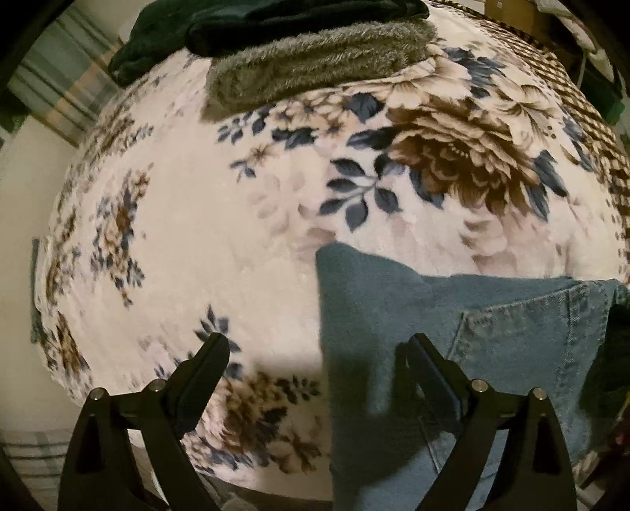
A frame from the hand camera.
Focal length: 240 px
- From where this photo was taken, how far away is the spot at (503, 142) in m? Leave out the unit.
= 0.171
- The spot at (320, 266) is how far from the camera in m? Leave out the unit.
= 0.209
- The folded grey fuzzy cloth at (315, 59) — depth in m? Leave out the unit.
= 0.206
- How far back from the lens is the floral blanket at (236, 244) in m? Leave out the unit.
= 0.231
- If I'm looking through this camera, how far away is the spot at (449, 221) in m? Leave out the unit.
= 0.180
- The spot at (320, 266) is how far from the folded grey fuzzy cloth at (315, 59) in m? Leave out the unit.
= 0.243
